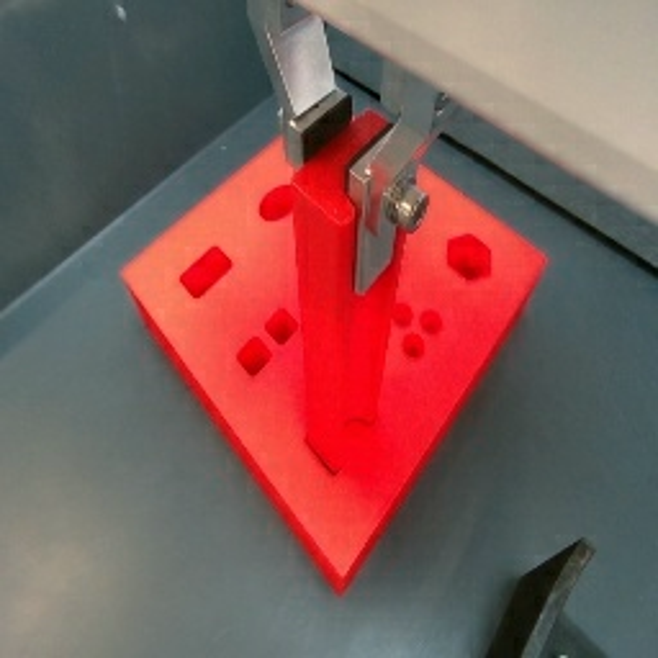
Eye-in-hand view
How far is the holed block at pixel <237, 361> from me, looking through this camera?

From the lens, the holed block at pixel <237, 361> is about 26.0 centimetres away.

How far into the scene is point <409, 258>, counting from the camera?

Judging by eye, point <409, 258> is 29.7 centimetres from the camera.

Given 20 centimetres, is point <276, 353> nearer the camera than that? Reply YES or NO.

NO

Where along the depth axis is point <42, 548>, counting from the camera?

Point <42, 548> has a depth from the camera of 25.8 centimetres.

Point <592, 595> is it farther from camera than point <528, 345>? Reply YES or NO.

NO

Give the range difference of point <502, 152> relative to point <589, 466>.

The difference in camera distance, point <502, 152> minus point <589, 466>, is 12.3 centimetres.

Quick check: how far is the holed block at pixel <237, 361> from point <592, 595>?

Taking depth into account, the holed block at pixel <237, 361> and point <592, 595> are 24.5 centimetres apart.

